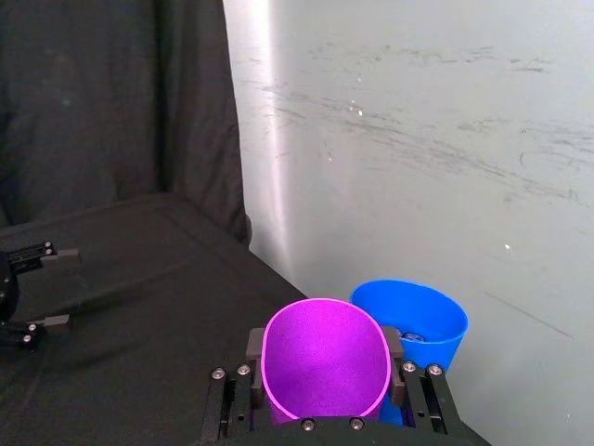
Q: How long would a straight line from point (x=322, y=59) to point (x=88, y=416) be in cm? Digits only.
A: 69.8
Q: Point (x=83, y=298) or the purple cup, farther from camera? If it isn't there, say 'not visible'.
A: point (x=83, y=298)
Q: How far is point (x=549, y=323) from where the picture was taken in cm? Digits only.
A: 50.5
